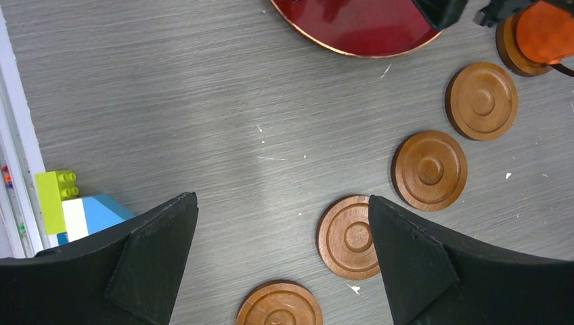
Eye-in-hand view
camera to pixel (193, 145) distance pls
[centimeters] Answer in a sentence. The estimated depth of pixel (193, 145) from the camera is 34.9 cm.
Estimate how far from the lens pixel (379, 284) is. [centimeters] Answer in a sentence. In camera coordinates, pixel (379, 284) has a depth of 39.3 cm.
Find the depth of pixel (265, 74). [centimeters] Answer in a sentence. The distance from the camera to pixel (265, 74) is 36.3 cm.
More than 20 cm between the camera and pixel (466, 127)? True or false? True
